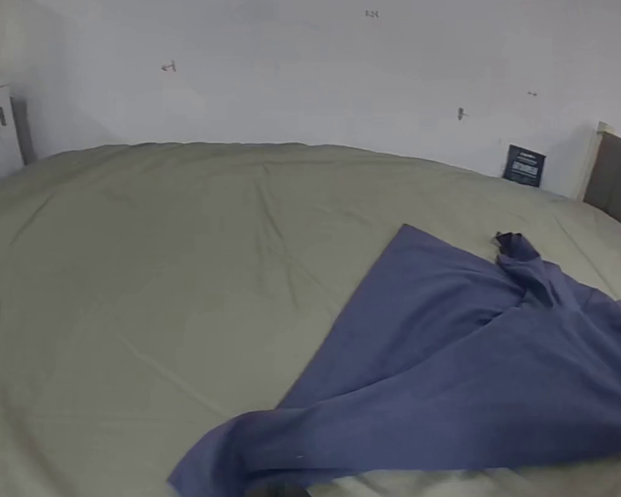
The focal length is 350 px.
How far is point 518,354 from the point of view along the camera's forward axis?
0.303 meters

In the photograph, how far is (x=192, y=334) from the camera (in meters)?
0.299

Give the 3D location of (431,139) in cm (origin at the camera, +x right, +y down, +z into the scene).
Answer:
(42.7, -40.1, 118.5)

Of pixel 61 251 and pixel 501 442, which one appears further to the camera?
pixel 61 251

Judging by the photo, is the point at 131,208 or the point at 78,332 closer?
the point at 78,332

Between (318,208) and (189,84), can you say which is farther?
(189,84)

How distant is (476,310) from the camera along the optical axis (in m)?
0.365

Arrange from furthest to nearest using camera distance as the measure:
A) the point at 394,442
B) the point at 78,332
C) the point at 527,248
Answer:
the point at 527,248, the point at 78,332, the point at 394,442

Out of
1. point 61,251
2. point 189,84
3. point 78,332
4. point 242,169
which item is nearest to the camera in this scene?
point 78,332

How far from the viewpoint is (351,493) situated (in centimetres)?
18.5

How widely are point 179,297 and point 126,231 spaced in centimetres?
20.3

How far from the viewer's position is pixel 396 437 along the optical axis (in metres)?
0.220

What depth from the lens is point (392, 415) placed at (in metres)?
0.236

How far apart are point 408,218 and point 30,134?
1.448m

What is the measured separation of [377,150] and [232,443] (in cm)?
115.2

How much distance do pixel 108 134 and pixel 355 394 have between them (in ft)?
4.276

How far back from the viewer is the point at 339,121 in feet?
3.802

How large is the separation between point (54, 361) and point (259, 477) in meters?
0.218

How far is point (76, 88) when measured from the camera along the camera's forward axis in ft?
3.418

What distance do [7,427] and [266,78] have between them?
1.153 metres

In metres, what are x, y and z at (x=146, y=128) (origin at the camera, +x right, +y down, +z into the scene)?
(-0.565, -0.460, 1.140)

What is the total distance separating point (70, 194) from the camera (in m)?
0.626

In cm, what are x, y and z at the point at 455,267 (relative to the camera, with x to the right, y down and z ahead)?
(19.5, 1.8, 44.9)
